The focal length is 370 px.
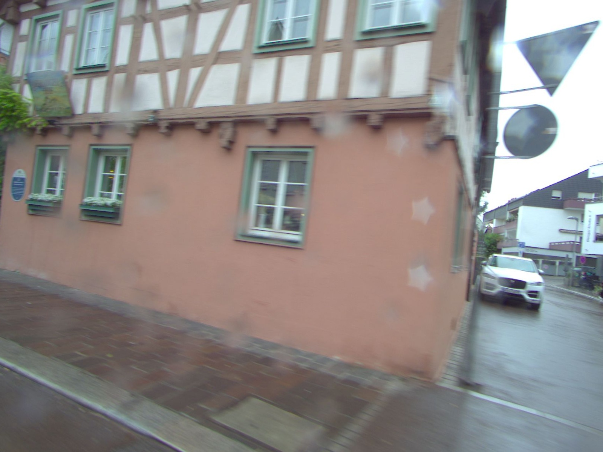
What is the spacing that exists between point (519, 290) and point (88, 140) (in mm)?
12152

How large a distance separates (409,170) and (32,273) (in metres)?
7.34

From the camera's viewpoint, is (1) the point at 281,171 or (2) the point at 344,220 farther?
(1) the point at 281,171

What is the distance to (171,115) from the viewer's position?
5.98 metres

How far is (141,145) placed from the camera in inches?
252

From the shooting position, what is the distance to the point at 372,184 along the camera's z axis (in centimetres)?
456

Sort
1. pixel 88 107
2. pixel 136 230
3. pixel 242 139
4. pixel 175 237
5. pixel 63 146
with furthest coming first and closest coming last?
1. pixel 63 146
2. pixel 88 107
3. pixel 136 230
4. pixel 175 237
5. pixel 242 139

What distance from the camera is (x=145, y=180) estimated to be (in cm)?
631

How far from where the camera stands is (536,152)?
3.87m

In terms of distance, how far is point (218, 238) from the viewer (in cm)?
554

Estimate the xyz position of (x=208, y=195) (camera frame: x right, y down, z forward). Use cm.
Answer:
(-138, -44, 570)

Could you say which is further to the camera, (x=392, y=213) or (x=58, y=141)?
(x=58, y=141)

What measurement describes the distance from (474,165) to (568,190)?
46734mm

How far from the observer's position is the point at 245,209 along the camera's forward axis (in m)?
5.43

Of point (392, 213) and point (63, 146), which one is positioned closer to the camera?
point (392, 213)

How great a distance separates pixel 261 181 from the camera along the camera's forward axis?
5.66 m

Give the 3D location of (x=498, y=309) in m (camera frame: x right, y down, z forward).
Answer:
(5.88, 2.40, 10.64)

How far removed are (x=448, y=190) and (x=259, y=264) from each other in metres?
2.63

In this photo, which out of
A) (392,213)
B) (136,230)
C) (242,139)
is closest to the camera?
(392,213)

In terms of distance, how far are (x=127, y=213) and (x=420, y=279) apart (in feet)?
16.0

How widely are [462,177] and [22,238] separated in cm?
835

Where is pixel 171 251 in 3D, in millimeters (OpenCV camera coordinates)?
(-2004, 378, 5910)

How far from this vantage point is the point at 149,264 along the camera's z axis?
610 cm
